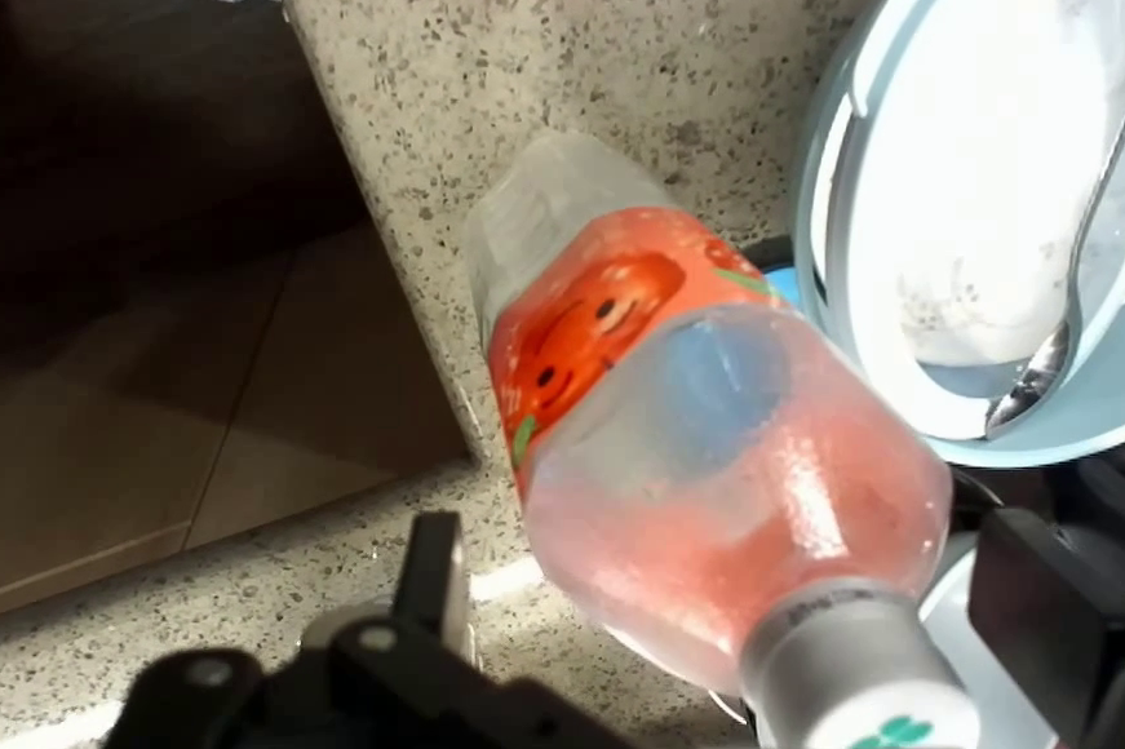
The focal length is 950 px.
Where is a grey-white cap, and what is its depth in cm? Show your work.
Position in the image: (851, 664)
Edges: (742, 671), (952, 669)
Size in the image = √((952 − 742)² + (671 − 669)²) = 210 px
True size ≈ 3.3 cm
Distance from the camera = focal length × true size / size in the image = 950 × 3.3 / 210 = 14.9 cm
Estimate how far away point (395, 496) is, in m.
0.474
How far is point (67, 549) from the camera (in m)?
0.593
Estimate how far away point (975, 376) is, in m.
0.390
